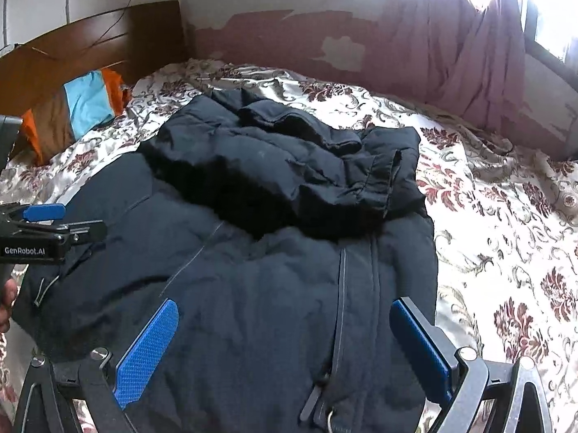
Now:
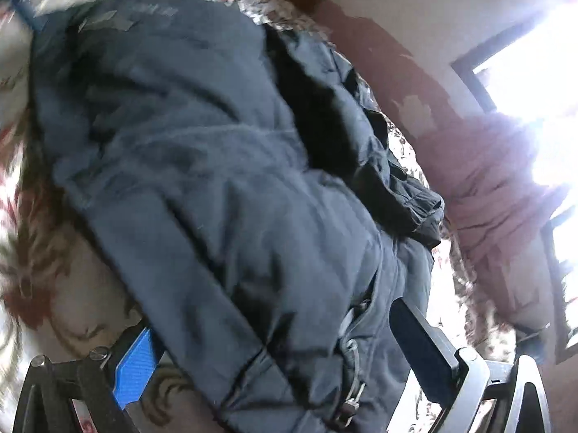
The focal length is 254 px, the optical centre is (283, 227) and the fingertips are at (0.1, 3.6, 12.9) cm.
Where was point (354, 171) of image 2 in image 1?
[293, 209]
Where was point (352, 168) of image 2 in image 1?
[289, 208]
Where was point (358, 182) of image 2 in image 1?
[304, 213]
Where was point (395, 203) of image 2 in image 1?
[345, 210]
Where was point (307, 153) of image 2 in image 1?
[244, 231]
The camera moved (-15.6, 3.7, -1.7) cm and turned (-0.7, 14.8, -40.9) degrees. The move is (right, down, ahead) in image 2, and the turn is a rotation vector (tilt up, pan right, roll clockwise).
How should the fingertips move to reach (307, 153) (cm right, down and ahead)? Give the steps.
Same point in image 1: (244, 231)
Lens distortion: small
Corrected for the turn = (244, 231) rotated by (0.7, -14.8, 40.9) degrees = (187, 176)
Disparity in x = 187 - 307 = -120 px
Pixels from centre = 187 - 283 = -96 px
Depth = (focal length · move right - pixels from centre · move ahead) / disparity = (254 · (-15.6) - (-96) · (-1.7)) / (-120) = (-3962.4 - 163.2) / (-120) = -4125.6 / (-120) = 34.4 cm
Right of the camera ≈ 3.3 cm
Down from the camera ≈ -10.4 cm
From the fingertips = (right, down, depth) - fingertips = (3.3, -10.4, 34.4) - (0.1, 3.6, 12.9) = (3.2, -14.0, 21.5) cm
Between the fingers? no
